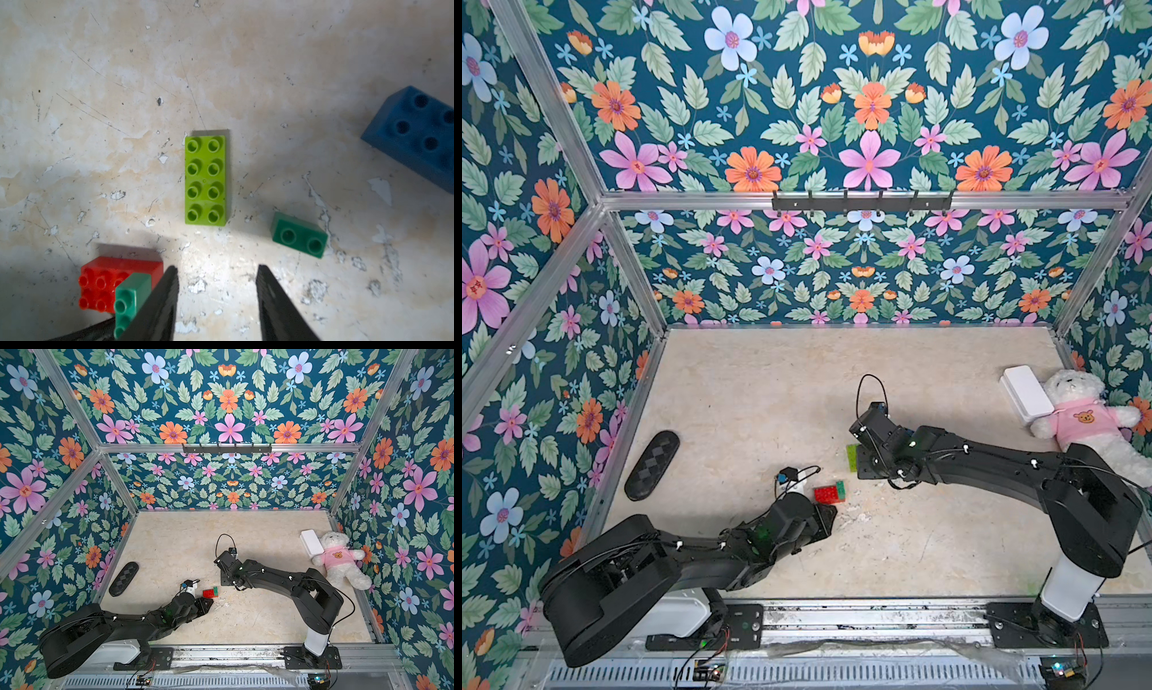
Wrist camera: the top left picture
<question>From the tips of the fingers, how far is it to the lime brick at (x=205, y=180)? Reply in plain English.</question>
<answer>The gap between the jaw tips and the lime brick at (x=205, y=180) is about 63 millimeters.</answer>
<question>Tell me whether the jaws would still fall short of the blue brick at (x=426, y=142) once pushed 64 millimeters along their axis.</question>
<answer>no</answer>
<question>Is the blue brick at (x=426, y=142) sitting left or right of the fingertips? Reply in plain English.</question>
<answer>Relative to my fingers, the blue brick at (x=426, y=142) is on my right.</answer>
